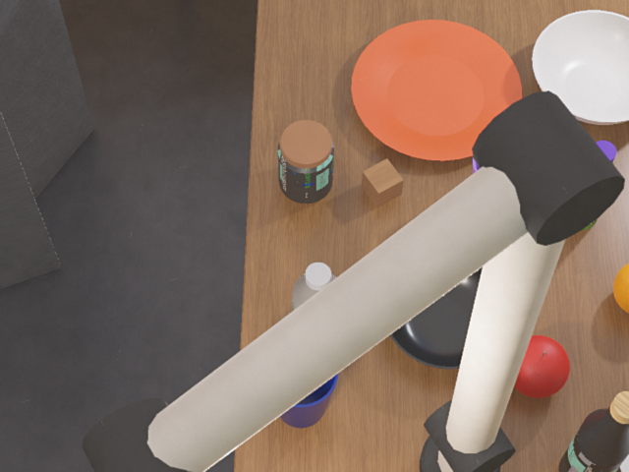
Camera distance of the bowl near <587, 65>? About 1.8 metres.
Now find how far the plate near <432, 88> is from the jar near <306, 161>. About 0.3 metres.
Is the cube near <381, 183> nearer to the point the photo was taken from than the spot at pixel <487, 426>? No.
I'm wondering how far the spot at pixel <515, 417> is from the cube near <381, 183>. About 0.4 metres.
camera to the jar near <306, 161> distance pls About 1.6 metres.
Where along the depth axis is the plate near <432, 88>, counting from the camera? About 1.7 metres.
